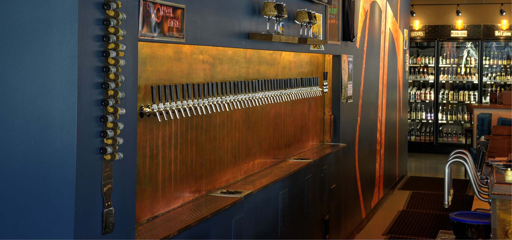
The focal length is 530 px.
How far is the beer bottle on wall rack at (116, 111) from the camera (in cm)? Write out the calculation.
Opposite edges: (105, 108), (125, 111)
Physical span ≈ 8.7 cm
Span in pixels = √((125 - 105)² + (111 - 108)²) = 20 px
Depth = focal length · physical span / span in pixels = 530 · 8.7 / 20 = 230.6 cm
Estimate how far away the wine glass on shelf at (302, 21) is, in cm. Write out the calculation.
Opposite edges: (302, 9), (302, 37)
Physical span ≈ 22.8 cm
Span in pixels = 37 - 9 = 28 px
Depth = focal length · physical span / span in pixels = 530 · 22.8 / 28 = 431.6 cm
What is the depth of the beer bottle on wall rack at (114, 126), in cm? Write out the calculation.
Opposite edges: (105, 124), (123, 126)
Physical span ≈ 7.9 cm
Span in pixels = √((123 - 105)² + (126 - 124)²) = 18 px
Depth = focal length · physical span / span in pixels = 530 · 7.9 / 18 = 232.6 cm
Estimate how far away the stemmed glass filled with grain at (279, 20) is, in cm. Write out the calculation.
Opposite edges: (279, 2), (277, 34)
Physical span ≈ 23.0 cm
Span in pixels = √((279 - 277)² + (34 - 2)²) = 32 px
Depth = focal length · physical span / span in pixels = 530 · 23.0 / 32 = 380.9 cm
